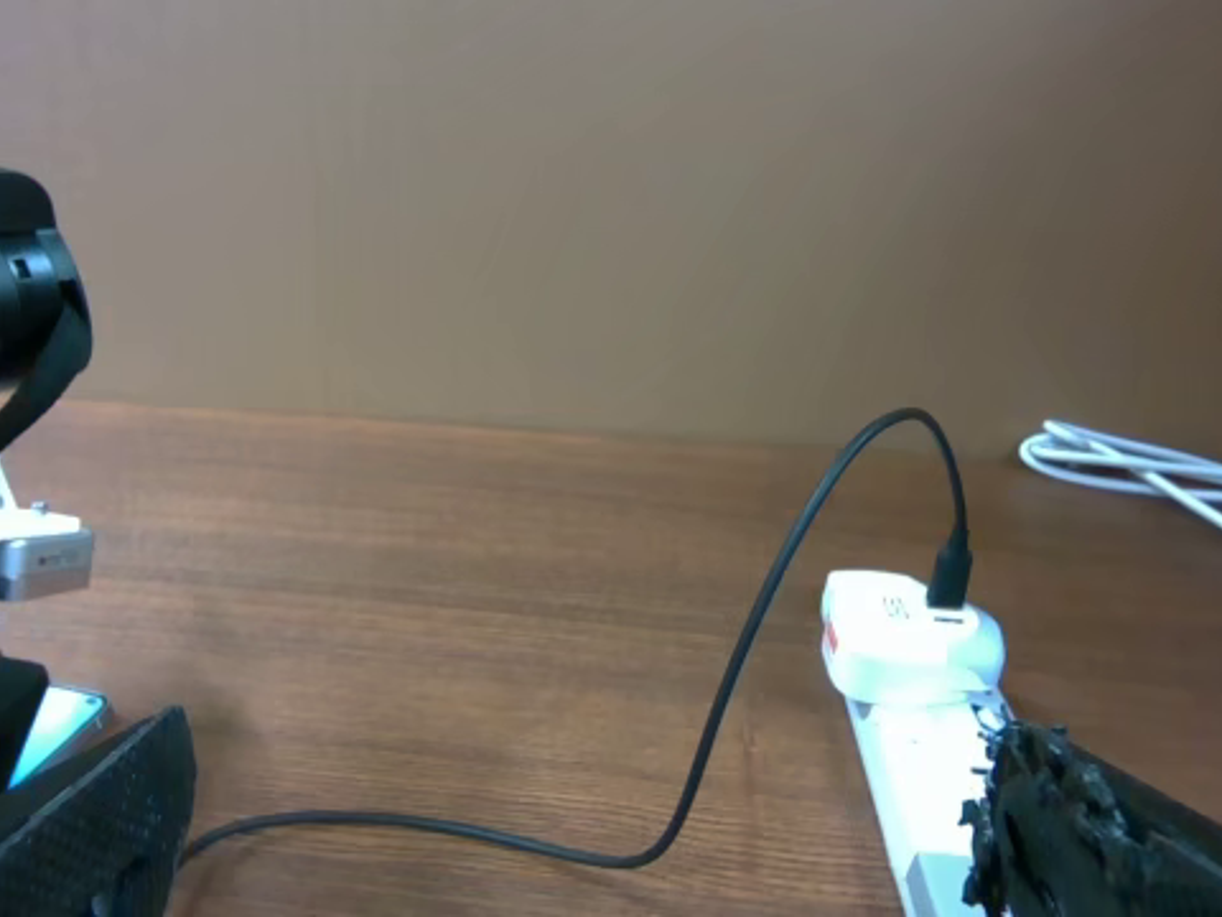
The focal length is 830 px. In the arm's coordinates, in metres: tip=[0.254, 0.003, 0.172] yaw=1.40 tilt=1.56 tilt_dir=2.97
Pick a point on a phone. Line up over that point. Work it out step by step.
Phone: at (72, 714)
Where the gripper would land: below the picture
Gap right in the picture ≈ -0.202 m
Gap up in the picture ≈ 0.181 m
Picture right, in the arm's axes = (cos(yaw), sin(yaw)) = (cos(1.40), sin(1.40)) = (0.170, 0.985)
Picture up, in the arm's axes = (-sin(yaw), cos(yaw)) = (-0.985, 0.170)
Move = gap right * picture right + gap up * picture up = -0.202 * (0.170, 0.985) + 0.181 * (-0.985, 0.170) = (-0.213, -0.168) m
Goal = tip + move = (0.254, 0.003) + (-0.213, -0.168) = (0.041, -0.165) m
Length of the move = sqrt((-0.213)^2 + (-0.168)^2) = 0.271 m
Lined up before the move (within 0.02 m)? 0.271 >= 0.02, so no
